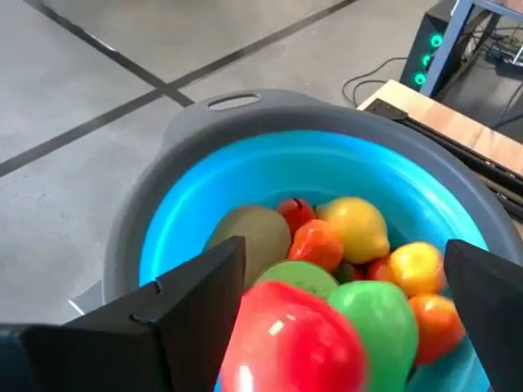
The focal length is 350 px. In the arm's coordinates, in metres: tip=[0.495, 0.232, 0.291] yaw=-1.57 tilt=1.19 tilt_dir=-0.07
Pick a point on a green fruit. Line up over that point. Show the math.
Green fruit: at (382, 321)
Spot straight below the gripper: (327, 311)
Gap right in the picture ≈ 0.029 m
Gap up in the picture ≈ 0.010 m, ignoring height (the point only appears below the landing spot because of the viewpoint)
Picture right, in the arm's axes = (cos(yaw), sin(yaw)) = (cos(-1.57), sin(-1.57)) = (0.001, -1.000)
Picture up, in the arm's axes = (-sin(yaw), cos(yaw)) = (1.000, 0.001)
Move = gap right · picture right + gap up · picture up = 0.029 · (0.001, -1.000) + 0.010 · (1.000, 0.001) = (0.010, -0.029) m
Target = tip + move = (0.495, 0.232) + (0.010, -0.029) = (0.505, 0.203) m
Length of the move = √(0.010² + (-0.029)²) = 0.031 m
Lined up before moving (within 0.02 m)? 0.031 ≥ 0.02, so no
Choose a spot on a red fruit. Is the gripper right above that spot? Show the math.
Red fruit: at (294, 332)
Spot straight below the gripper: (327, 311)
Gap right in the picture ≈ -0.012 m
Gap up in the picture ≈ -0.010 m
Picture right, in the arm's axes = (cos(yaw), sin(yaw)) = (cos(-1.57), sin(-1.57)) = (0.001, -1.000)
Picture up, in the arm's axes = (-sin(yaw), cos(yaw)) = (1.000, 0.001)
Move = gap right · picture right + gap up · picture up = -0.012 · (0.001, -1.000) + (-0.010) · (1.000, 0.001) = (-0.010, 0.012) m
Target = tip + move = (0.495, 0.232) + (-0.010, 0.012) = (0.485, 0.244) m
Length of the move = √((-0.010)² + 0.012²) = 0.016 m
Lined up (within 0.02 m)? 0.016 < 0.02, so yes
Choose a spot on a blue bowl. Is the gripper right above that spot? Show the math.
Blue bowl: at (290, 163)
Spot straight below the gripper: (327, 311)
Gap right in the picture ≈ -0.017 m
Gap up in the picture ≈ 0.124 m
Picture right, in the arm's axes = (cos(yaw), sin(yaw)) = (cos(-1.57), sin(-1.57)) = (0.001, -1.000)
Picture up, in the arm's axes = (-sin(yaw), cos(yaw)) = (1.000, 0.001)
Move = gap right · picture right + gap up · picture up = -0.017 · (0.001, -1.000) + 0.124 · (1.000, 0.001) = (0.124, 0.017) m
Target = tip + move = (0.495, 0.232) + (0.124, 0.017) = (0.619, 0.249) m
Length of the move = √(0.124² + 0.017²) = 0.125 m
Lined up (within 0.02 m)? 0.125 ≥ 0.02, so no
